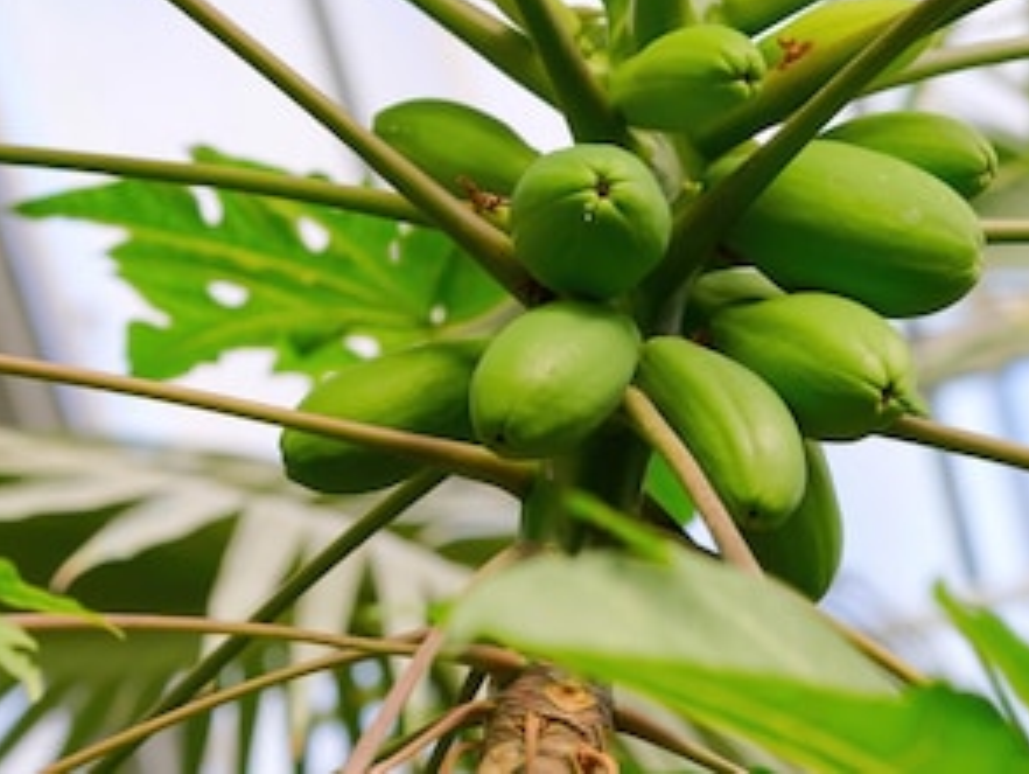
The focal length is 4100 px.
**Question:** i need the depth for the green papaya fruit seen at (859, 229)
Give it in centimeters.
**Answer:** approximately 221.2 cm

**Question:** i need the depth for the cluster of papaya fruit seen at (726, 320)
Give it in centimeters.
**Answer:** approximately 226.0 cm

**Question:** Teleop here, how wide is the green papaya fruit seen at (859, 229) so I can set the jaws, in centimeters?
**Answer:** approximately 7.8 cm

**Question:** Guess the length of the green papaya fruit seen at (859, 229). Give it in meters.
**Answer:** approximately 0.152 m

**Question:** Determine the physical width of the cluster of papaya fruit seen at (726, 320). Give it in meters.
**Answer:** approximately 0.407 m

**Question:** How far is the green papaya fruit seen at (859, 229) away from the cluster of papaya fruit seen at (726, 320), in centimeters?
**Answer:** approximately 9.9 cm

